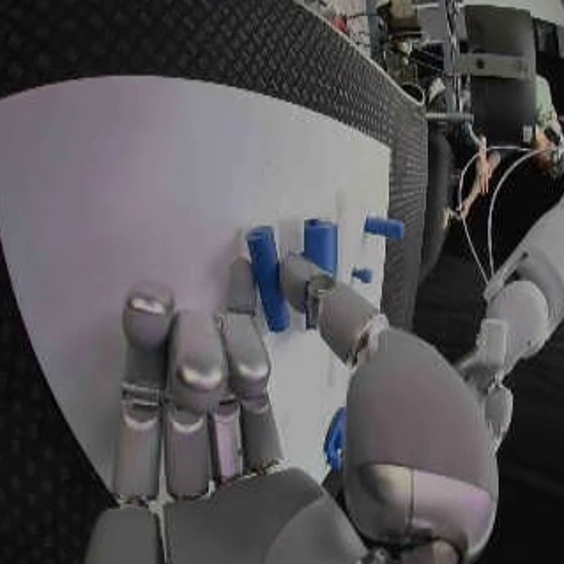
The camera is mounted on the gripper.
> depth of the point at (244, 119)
That's 130 millimeters.
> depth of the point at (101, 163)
That's 79 millimeters.
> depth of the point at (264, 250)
That's 132 millimeters.
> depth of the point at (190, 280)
That's 117 millimeters.
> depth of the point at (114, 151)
That's 82 millimeters.
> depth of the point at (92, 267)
That's 81 millimeters.
